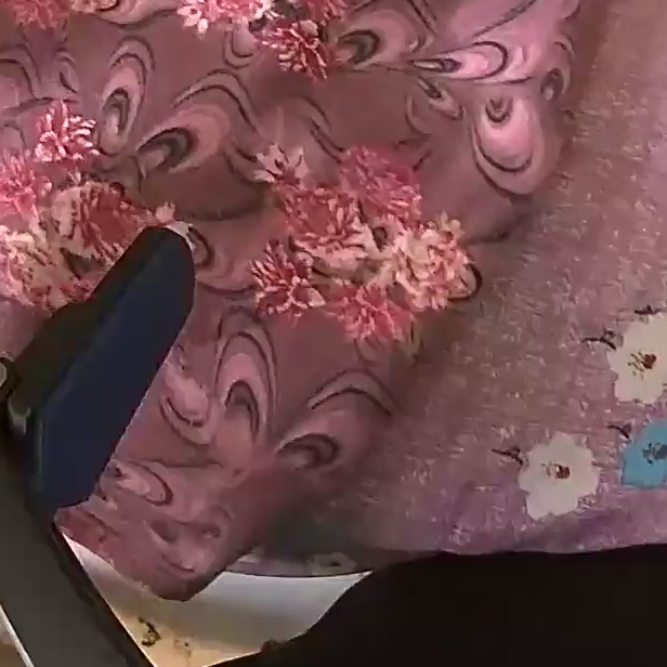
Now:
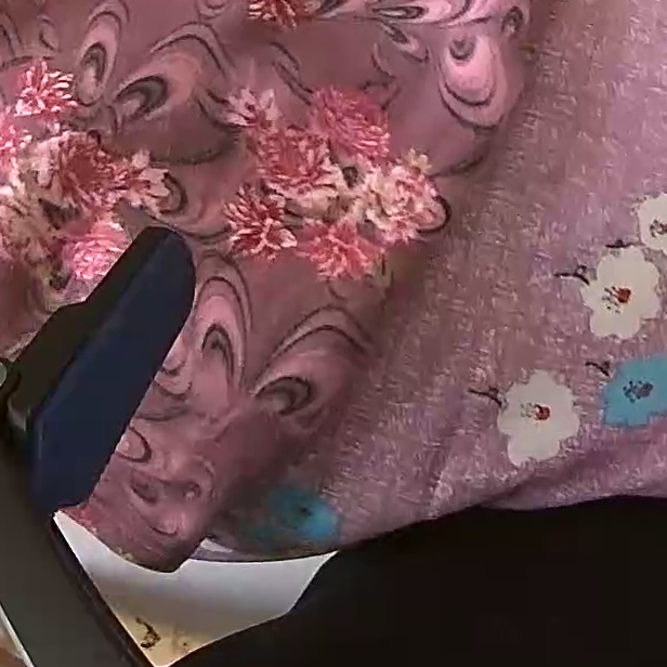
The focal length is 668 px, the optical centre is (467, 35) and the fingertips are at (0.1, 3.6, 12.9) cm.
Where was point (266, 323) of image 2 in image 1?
[292, 382]
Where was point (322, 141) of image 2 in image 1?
[351, 200]
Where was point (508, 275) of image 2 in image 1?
[536, 339]
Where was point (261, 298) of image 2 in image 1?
[287, 358]
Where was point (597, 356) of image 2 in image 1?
[619, 420]
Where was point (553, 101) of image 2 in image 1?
[588, 163]
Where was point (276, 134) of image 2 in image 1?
[305, 192]
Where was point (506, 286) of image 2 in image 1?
[533, 350]
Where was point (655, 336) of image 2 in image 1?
out of view
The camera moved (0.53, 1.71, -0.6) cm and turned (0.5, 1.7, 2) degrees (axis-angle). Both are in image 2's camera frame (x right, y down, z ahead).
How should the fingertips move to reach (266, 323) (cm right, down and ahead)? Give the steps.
In image 1: (292, 382)
Lens distortion: too large to triangulate
Estimated depth: about 14.5 cm
Right of the camera: about -4.8 cm
Down from the camera: about 6.9 cm
Offset = (right, down, depth) - fingertips = (-4.8, 6.9, 14.5) - (0.1, 3.6, 12.9) = (-4.9, 3.3, 1.6) cm
Between the fingers? no
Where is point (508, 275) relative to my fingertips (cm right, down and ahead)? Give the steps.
In image 1: (536, 339)
Lens distortion: too large to triangulate
Estimated depth: about 16.6 cm
Right of the camera: about 1.1 cm
Down from the camera: about 6.2 cm
Offset = (right, down, depth) - fingertips = (1.1, 6.2, 16.6) - (0.1, 3.6, 12.9) = (1.0, 2.6, 3.7) cm
Between the fingers? no
